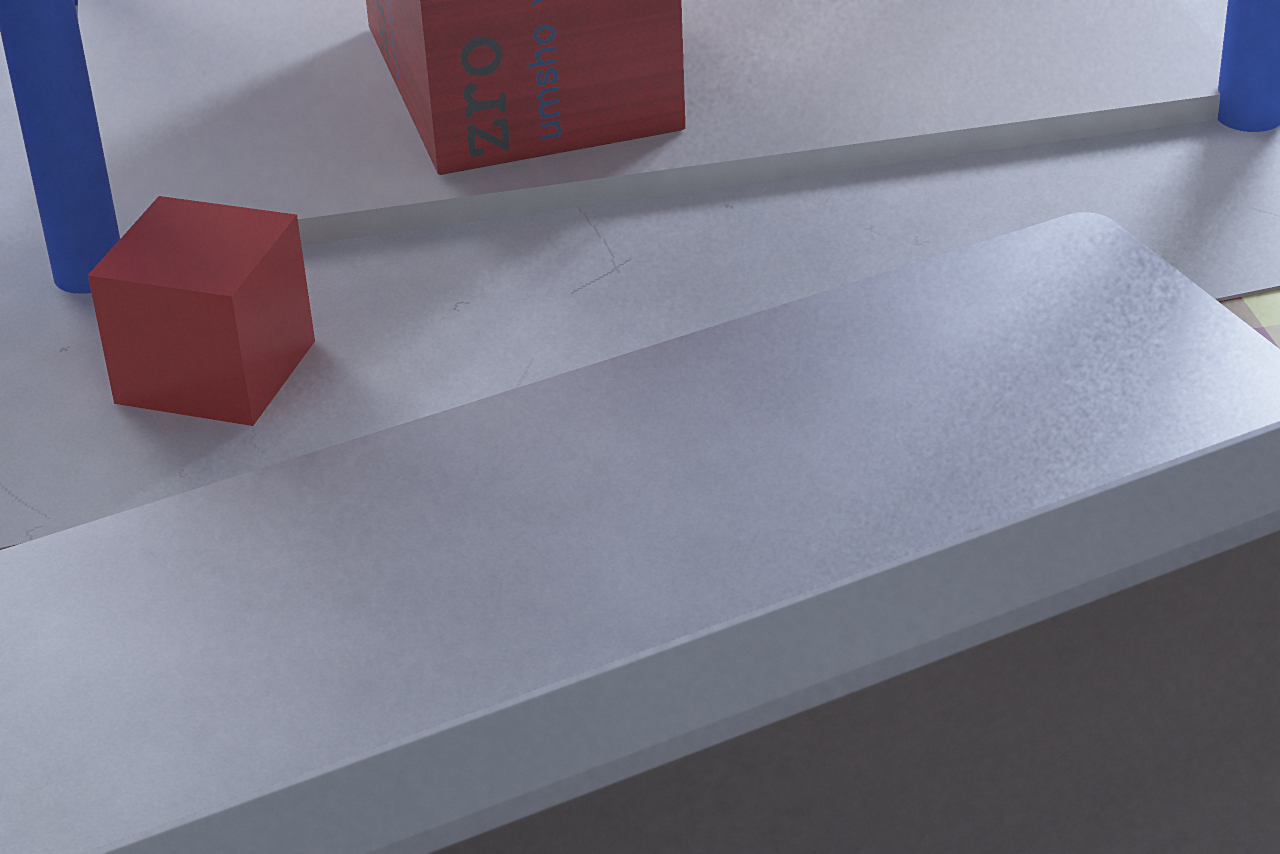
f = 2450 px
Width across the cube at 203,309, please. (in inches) Roughly 2.1 in.
